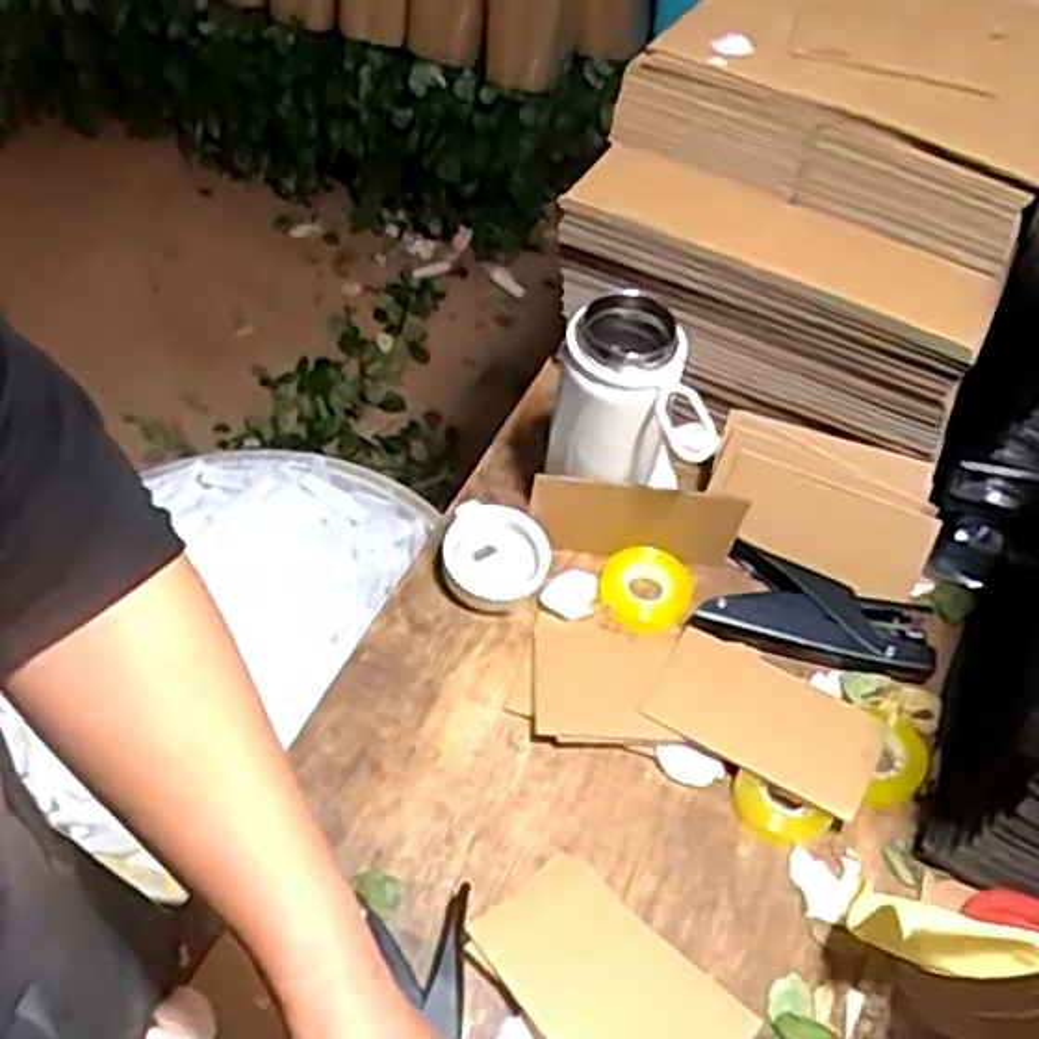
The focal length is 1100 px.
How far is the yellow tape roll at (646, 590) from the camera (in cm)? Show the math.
Edge pixels: (597, 589), (695, 589)
True size ≈ 6.5 cm
Size in the image = 695 − 597 = 98 px
Depth = focal length × true size ÷ size in the image = 1100 × 6.5 ÷ 98 = 73.0 cm
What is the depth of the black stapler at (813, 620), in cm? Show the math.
Edge pixels: (706, 600), (925, 681)
True size ≈ 15.3 cm
Size in the image = √((925 − 706)² + (681 − 600)²) = 233 px
Depth = focal length × true size ÷ size in the image = 1100 × 15.3 ÷ 233 = 72.2 cm
